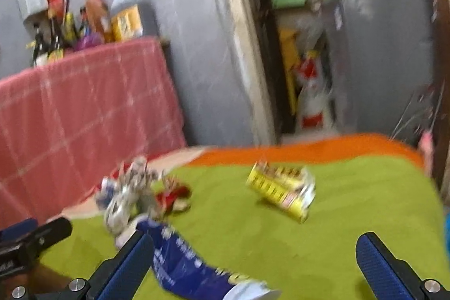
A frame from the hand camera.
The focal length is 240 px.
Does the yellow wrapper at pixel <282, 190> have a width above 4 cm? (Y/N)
Y
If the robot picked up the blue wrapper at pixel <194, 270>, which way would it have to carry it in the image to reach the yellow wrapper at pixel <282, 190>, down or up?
Up
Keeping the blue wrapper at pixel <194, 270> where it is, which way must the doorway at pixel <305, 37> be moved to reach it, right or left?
Left
